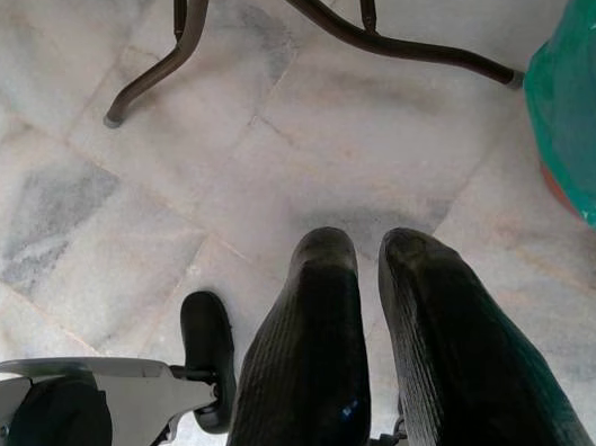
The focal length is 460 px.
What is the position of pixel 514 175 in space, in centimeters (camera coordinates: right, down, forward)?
(30.4, -6.7, 63.4)

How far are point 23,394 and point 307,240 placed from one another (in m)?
0.29

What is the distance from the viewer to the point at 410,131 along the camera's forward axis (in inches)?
26.26

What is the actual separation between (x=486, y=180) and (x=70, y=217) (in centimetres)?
65.6

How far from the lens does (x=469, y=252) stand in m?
0.63

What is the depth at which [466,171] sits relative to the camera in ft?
2.12

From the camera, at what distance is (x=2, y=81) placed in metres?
0.84

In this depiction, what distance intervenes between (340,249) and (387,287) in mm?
12

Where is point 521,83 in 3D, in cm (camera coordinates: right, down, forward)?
(31.8, -19.8, 63.9)

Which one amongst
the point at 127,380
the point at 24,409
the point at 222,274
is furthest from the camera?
the point at 222,274

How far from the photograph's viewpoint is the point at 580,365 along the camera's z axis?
592mm

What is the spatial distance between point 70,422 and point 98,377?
4.7 centimetres

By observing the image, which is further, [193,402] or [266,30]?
[266,30]

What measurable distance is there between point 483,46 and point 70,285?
2.419 feet

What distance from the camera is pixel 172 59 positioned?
1.901ft

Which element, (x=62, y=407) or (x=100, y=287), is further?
(x=100, y=287)

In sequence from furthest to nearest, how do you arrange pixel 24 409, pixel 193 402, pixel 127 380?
pixel 193 402 > pixel 127 380 > pixel 24 409

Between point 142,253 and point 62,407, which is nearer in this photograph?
point 62,407

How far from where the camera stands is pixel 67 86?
801 millimetres

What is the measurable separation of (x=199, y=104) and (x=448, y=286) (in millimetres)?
720

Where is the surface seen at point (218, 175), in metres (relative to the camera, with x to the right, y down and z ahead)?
(-0.125, -0.075, 0.712)

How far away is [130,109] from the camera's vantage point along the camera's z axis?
0.76 meters

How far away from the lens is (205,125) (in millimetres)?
729
